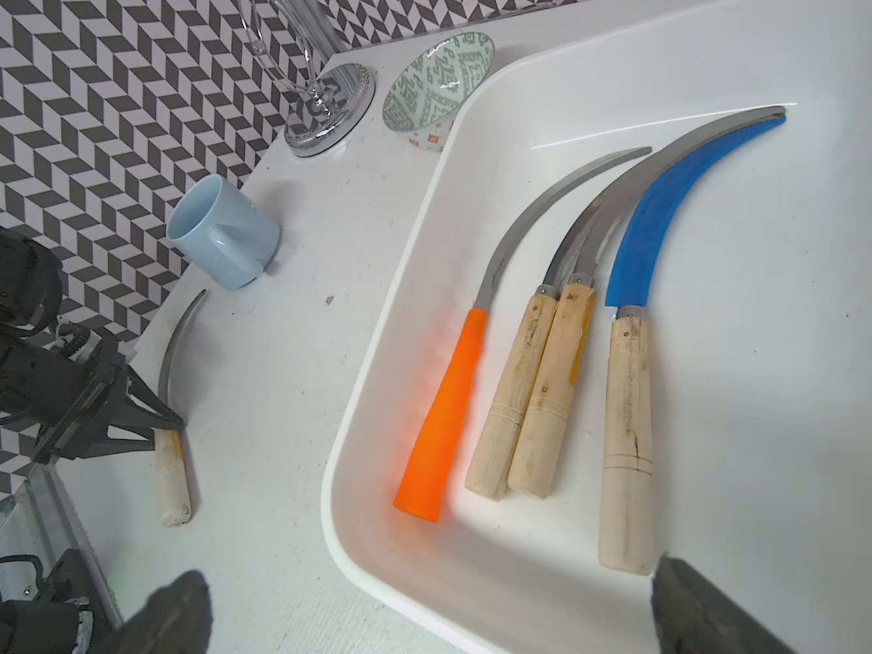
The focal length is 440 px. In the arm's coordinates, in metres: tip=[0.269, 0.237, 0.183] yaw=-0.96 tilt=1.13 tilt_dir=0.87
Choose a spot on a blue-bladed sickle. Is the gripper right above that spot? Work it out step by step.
Blue-bladed sickle: at (625, 534)
Going straight down, the gripper lands at: (555, 626)
Error right in the image ≈ 0.042 m
Error up in the image ≈ 0.033 m
Image right, in the arm's axes = (cos(yaw), sin(yaw)) = (cos(-0.96), sin(-0.96)) = (0.574, -0.819)
Image up, in the arm's axes = (-sin(yaw), cos(yaw)) = (0.819, 0.574)
Move = error right × image right + error up × image up = 0.042 × (0.574, -0.819) + 0.033 × (0.819, 0.574) = (0.051, -0.015) m
New position = tip + move = (0.269, 0.237) + (0.051, -0.015) = (0.320, 0.222) m
Length of the move = √(0.051² + (-0.015)²) = 0.053 m
Lined up (within 0.02 m)? 0.053 ≥ 0.02, so no
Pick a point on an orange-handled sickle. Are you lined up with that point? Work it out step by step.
Orange-handled sickle: at (420, 493)
Going straight down, the gripper lands at: (555, 626)
Error right in the image ≈ -0.068 m
Error up in the image ≈ 0.066 m
Image right, in the arm's axes = (cos(yaw), sin(yaw)) = (cos(-0.96), sin(-0.96)) = (0.574, -0.819)
Image up, in the arm's axes = (-sin(yaw), cos(yaw)) = (0.819, 0.574)
Move = error right × image right + error up × image up = -0.068 × (0.574, -0.819) + 0.066 × (0.819, 0.574) = (0.015, 0.094) m
New position = tip + move = (0.269, 0.237) + (0.015, 0.094) = (0.284, 0.331) m
Length of the move = √(0.015² + 0.094²) = 0.095 m
Lined up (within 0.02 m)? 0.095 ≥ 0.02, so no
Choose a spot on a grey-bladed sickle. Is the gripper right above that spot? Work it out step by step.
Grey-bladed sickle: at (586, 171)
Going straight down, the gripper lands at: (555, 626)
Error right in the image ≈ 0.076 m
Error up in the image ≈ 0.280 m
Image right, in the arm's axes = (cos(yaw), sin(yaw)) = (cos(-0.96), sin(-0.96)) = (0.574, -0.819)
Image up, in the arm's axes = (-sin(yaw), cos(yaw)) = (0.819, 0.574)
Move = error right × image right + error up × image up = 0.076 × (0.574, -0.819) + 0.280 × (0.819, 0.574) = (0.273, 0.098) m
New position = tip + move = (0.269, 0.237) + (0.273, 0.098) = (0.542, 0.335) m
Length of the move = √(0.273² + 0.098²) = 0.290 m
Lined up (within 0.02 m)? 0.290 ≥ 0.02, so no
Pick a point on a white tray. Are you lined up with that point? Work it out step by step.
White tray: at (808, 468)
Going straight down, the gripper lands at: (555, 626)
Error right in the image ≈ 0.122 m
Error up in the image ≈ 0.055 m
Image right, in the arm's axes = (cos(yaw), sin(yaw)) = (cos(-0.96), sin(-0.96)) = (0.574, -0.819)
Image up, in the arm's axes = (-sin(yaw), cos(yaw)) = (0.819, 0.574)
Move = error right × image right + error up × image up = 0.122 × (0.574, -0.819) + 0.055 × (0.819, 0.574) = (0.115, -0.068) m
New position = tip + move = (0.269, 0.237) + (0.115, -0.068) = (0.384, 0.169) m
Length of the move = √(0.115² + (-0.068)²) = 0.134 m
Lined up (within 0.02 m)? 0.134 ≥ 0.02, so no
